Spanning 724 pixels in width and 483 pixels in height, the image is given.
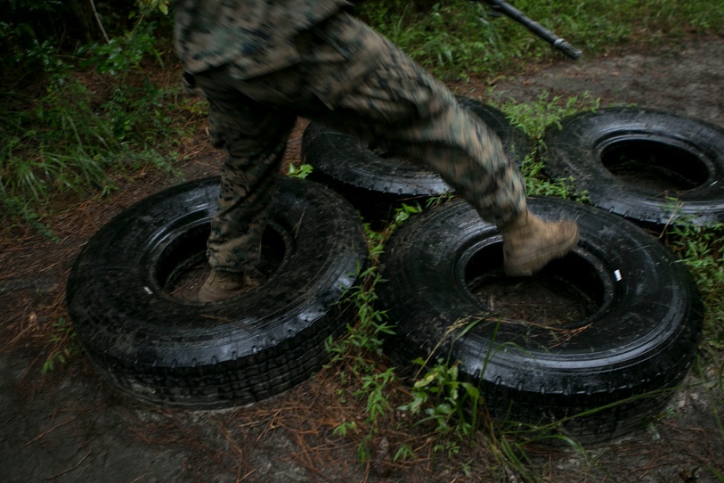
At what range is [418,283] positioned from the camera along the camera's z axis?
92.3 inches

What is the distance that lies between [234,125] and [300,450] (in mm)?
1285

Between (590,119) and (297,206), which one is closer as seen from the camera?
(297,206)

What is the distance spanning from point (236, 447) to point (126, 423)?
1.62ft

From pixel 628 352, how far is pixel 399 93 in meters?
1.25

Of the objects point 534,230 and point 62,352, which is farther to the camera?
point 62,352

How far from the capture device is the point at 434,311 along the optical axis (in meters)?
2.23

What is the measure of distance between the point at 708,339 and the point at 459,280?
1128 mm

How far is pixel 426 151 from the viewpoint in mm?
1969

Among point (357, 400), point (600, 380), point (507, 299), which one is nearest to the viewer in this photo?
point (600, 380)

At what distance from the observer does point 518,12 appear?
2835 mm

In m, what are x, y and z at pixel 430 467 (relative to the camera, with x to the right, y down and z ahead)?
(0.26, 0.84, 2.05)

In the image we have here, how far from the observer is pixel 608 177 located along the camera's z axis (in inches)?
118

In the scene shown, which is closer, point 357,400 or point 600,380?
point 600,380

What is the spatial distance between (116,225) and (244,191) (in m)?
0.89

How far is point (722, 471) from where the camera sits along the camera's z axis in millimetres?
1961

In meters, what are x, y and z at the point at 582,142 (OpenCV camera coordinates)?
(1.34, -0.60, 3.33)

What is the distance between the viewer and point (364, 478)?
2.06 metres

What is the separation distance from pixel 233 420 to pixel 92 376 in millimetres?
737

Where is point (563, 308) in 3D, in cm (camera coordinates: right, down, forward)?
(99, 33, 270)

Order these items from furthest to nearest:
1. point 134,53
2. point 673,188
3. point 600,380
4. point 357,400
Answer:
1. point 134,53
2. point 673,188
3. point 357,400
4. point 600,380

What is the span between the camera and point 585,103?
14.2 ft

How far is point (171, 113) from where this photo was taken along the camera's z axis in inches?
177
